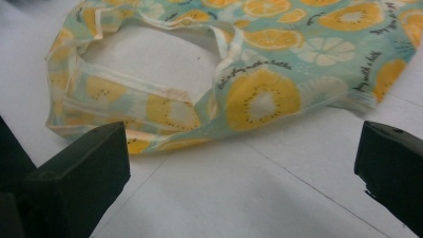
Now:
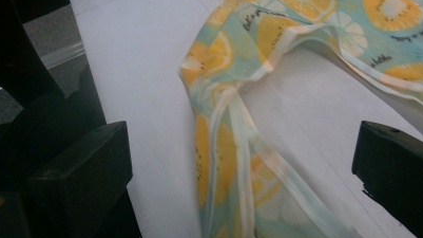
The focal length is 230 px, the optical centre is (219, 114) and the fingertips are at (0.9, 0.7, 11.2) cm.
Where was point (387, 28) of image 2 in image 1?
[177, 0]
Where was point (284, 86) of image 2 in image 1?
[115, 48]
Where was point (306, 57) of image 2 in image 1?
[130, 29]
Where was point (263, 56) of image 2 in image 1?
[93, 33]
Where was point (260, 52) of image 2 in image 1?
[90, 31]
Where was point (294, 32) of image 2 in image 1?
[99, 11]
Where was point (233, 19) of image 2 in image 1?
[69, 18]
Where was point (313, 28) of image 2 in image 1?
[115, 7]
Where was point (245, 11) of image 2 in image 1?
[74, 11]
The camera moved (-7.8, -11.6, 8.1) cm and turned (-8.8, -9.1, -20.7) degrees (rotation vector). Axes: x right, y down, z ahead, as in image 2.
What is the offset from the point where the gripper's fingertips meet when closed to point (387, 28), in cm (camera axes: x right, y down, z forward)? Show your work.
Same point in image 1: (177, 0)
Lens distortion: small
Without the rotation = (177, 0) rotated by (8.8, 9.1, 20.7) degrees = (265, -49)
Disparity in x = 265 - 387 = -122 px
Pixels from centre = 265 - 219 = 46 px
Depth = (focal length * move right - pixels from centre * move ahead) / disparity = (230 * (-7.8) - 46 * 8.1) / (-122) = (-1794 - 372.6) / (-122) = -2166.6 / (-122) = 17.8 cm
Right of the camera ~ 13.2 cm
Down from the camera ~ -6.8 cm
From the fingertips = (right, down, depth) - fingertips = (13.2, -6.8, 17.8) - (0.9, 0.7, 11.2) = (12.3, -7.5, 6.6) cm
Would the fingertips close on that exact spot? no
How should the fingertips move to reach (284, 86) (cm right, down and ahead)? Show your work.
Same point in image 1: (115, 48)
Lens distortion: small
Without the rotation = (115, 48) rotated by (8.8, 9.1, 20.7) degrees = (186, -15)
Disparity in y = -15 - 86 = -101 px
Pixels from centre = -15 - 114 = -129 px
Depth = (focal length * move down - pixels from centre * move ahead) / disparity = (230 * (-11.6) - (-129) * 8.1) / (-101) = (-2668 - (-1044.9)) / (-101) = -1623.1 / (-101) = 16.1 cm
Right of the camera = (x - centre x) * depth / focal length = (284 - 219) * 16.1 / 230 = 4.5 cm
Down from the camera = (y - centre y) * depth / focal length = (86 - 114) * 16.1 / 230 = -2.0 cm
From the fingertips = (right, down, depth) - fingertips = (4.5, -2.0, 16.1) - (0.9, 0.7, 11.2) = (3.6, -2.7, 4.9) cm
Would the fingertips close on that exact spot? no
